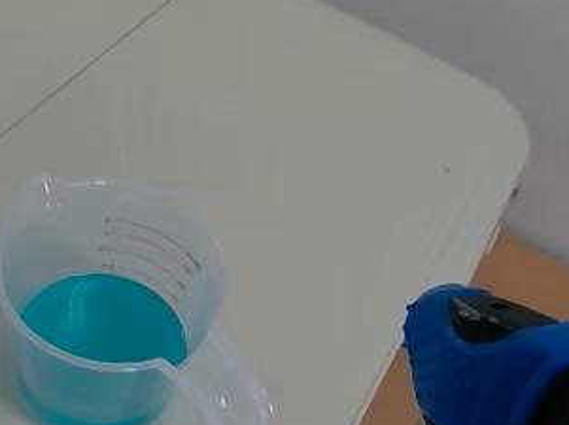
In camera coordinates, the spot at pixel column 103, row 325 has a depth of 34.2 cm.
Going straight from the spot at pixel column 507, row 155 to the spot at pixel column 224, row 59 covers 20.6 cm.
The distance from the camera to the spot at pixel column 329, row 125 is 51.2 cm.
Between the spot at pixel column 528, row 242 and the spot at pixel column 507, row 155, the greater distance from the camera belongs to the spot at pixel column 528, row 242.
